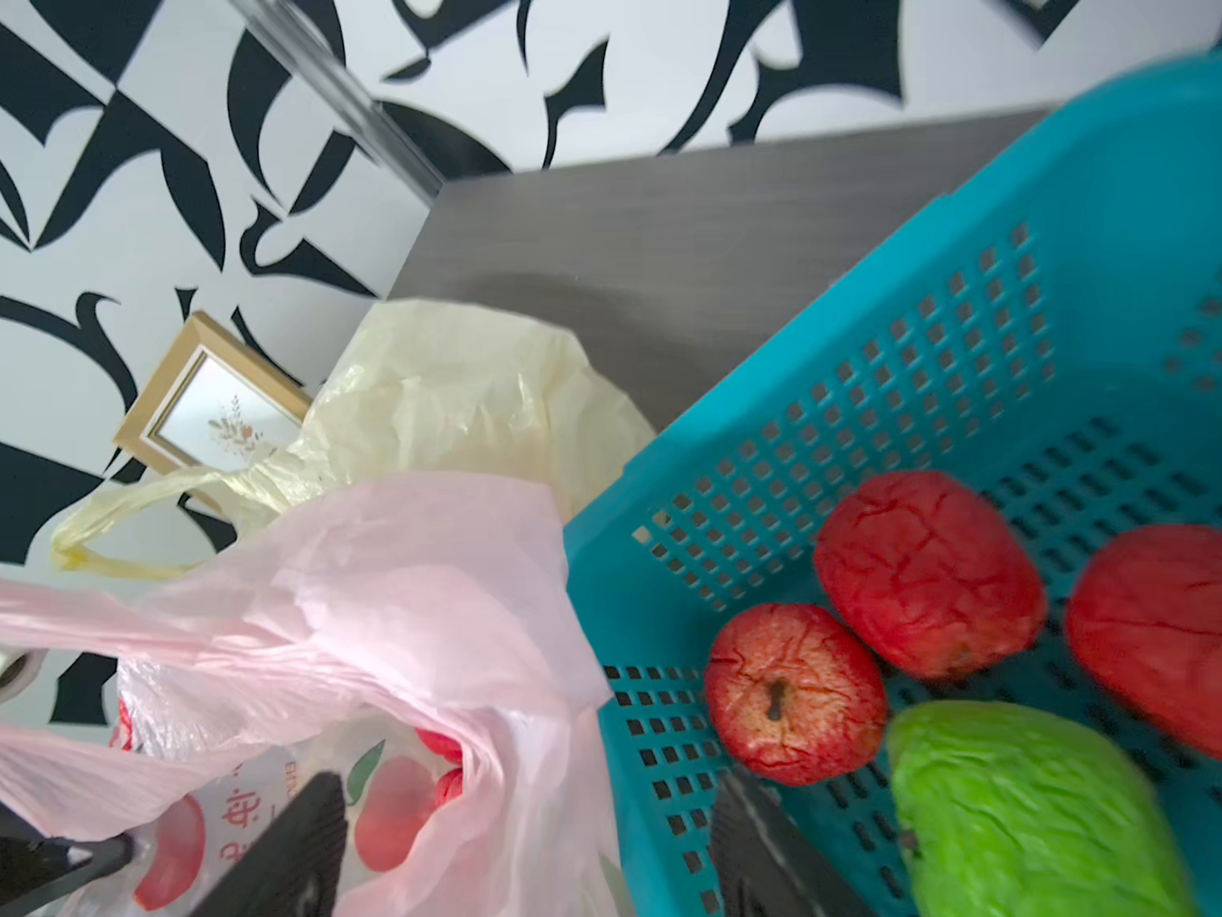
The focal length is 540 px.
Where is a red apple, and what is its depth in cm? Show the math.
Pixel: (793, 695)
Edges: (712, 719), (876, 665)
Apparent span = sqrt((876 - 712)^2 + (719 - 665)^2) = 173 px
Physical span: about 6.2 cm
Depth = focal length * physical span / apparent span = 540 * 6.2 / 173 = 19.4 cm
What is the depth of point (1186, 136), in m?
0.150
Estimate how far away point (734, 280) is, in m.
0.362
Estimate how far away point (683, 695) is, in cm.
23.7
